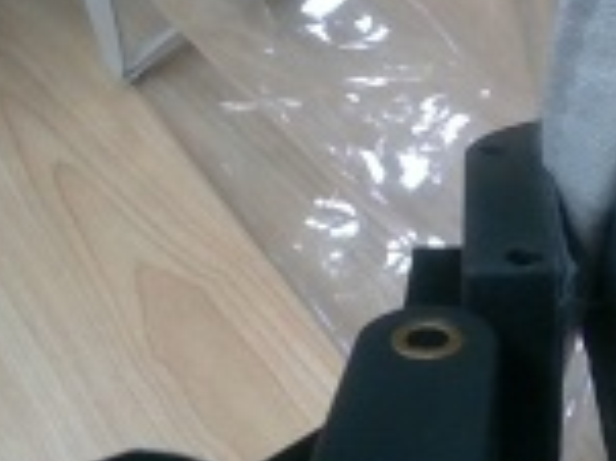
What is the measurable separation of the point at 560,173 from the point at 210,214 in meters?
0.220

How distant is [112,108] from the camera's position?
1.126 ft

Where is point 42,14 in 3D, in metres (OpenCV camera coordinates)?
(-0.106, -0.090, 0.384)

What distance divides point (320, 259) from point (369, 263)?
1.6 centimetres

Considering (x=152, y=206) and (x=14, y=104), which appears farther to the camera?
(x=14, y=104)

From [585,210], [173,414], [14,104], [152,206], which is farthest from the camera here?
[14,104]

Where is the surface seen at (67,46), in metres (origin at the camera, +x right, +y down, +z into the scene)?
(-0.093, -0.073, 0.369)

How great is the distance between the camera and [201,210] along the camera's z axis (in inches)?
12.02

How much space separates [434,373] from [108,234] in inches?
9.83

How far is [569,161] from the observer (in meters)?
0.090

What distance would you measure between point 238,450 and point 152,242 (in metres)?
0.080

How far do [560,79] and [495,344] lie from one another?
2.9 centimetres

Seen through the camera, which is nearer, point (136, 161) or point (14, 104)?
point (136, 161)

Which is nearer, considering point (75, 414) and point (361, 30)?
point (75, 414)

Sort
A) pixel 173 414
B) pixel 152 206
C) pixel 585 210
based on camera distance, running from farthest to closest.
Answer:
pixel 152 206
pixel 173 414
pixel 585 210

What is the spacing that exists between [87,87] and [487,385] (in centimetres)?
30.7

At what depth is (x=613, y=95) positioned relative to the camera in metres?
0.083

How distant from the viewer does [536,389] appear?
0.079 meters

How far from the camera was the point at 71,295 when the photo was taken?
0.298 metres

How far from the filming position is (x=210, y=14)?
0.350 meters

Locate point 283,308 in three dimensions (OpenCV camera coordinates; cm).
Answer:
(-0.6, 2.3, 27.7)

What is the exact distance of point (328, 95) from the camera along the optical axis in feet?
1.038

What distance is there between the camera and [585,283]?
96 mm
